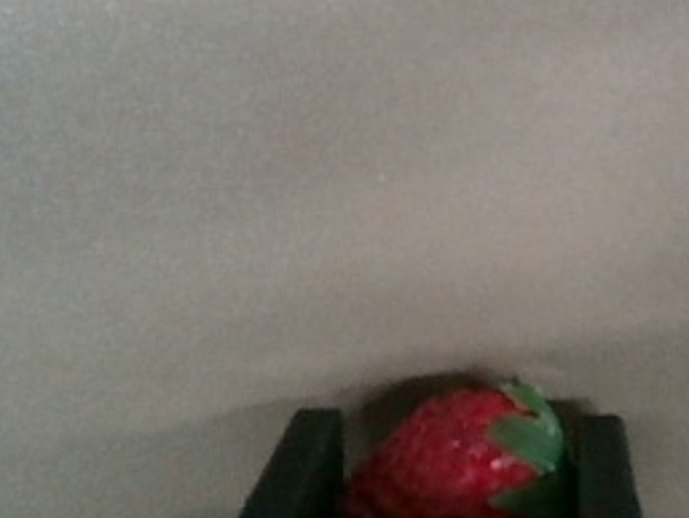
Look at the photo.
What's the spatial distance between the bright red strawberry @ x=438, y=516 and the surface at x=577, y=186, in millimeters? 49 mm
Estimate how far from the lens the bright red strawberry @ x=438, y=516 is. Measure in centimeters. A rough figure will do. 14 cm
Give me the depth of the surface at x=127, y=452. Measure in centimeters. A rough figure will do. 17 cm
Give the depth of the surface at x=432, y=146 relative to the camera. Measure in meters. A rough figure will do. 0.15 m
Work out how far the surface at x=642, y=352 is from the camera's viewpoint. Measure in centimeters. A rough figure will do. 15 cm
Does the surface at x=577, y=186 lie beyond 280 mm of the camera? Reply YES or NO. NO
